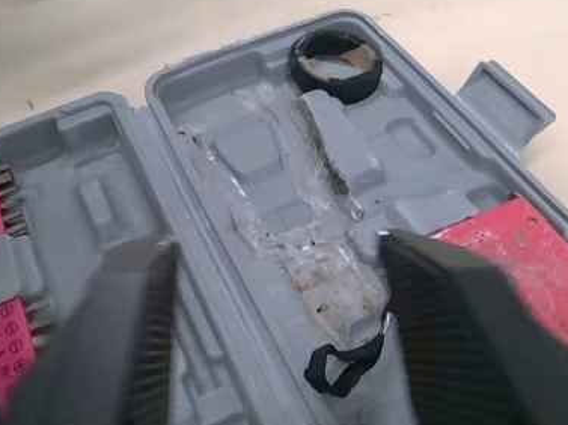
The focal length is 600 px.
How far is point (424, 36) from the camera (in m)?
0.319
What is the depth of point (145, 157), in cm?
25.9
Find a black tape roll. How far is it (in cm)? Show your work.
Pixel: (320, 44)
Endpoints: (290, 52), (379, 78)
Apparent span = √((379 - 290)² + (78 - 52)²) = 93 px
Real span ≈ 4.3 cm
Distance from the camera = focal length × real span / apparent span = 600 × 4.3 / 93 = 27.7 cm
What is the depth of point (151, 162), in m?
0.258
